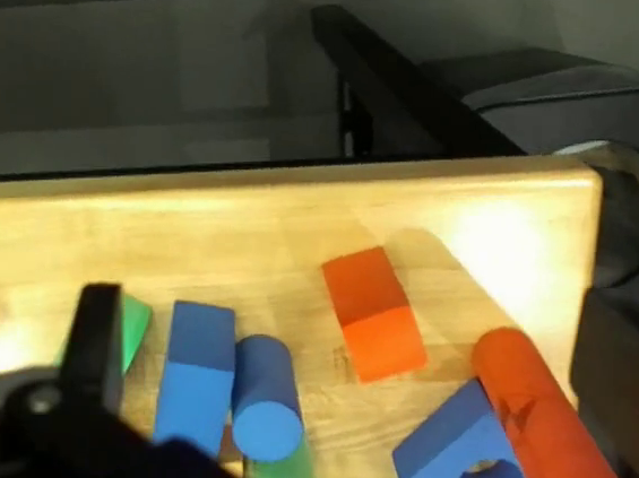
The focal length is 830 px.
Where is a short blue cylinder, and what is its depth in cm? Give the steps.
Position in the image: (264, 394)
Opposite edges: (232, 400), (298, 400)
Size in pixels = 298 − 232 = 66 px
Physical size ≈ 3.5 cm
Distance = focal length × physical size / size in pixels = 830 × 3.5 / 66 = 44.0 cm
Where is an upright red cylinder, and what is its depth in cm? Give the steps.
Position in the image: (555, 435)
Opposite edges: (518, 460), (580, 421)
Size in pixels = √((580 − 518)² + (460 − 421)²) = 73 px
Physical size ≈ 3.6 cm
Distance = focal length × physical size / size in pixels = 830 × 3.6 / 73 = 40.9 cm
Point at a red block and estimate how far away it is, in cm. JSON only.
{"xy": [377, 315], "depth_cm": 41.5}
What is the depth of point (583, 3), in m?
1.37
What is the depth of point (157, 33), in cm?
139.6
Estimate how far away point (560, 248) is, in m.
0.48
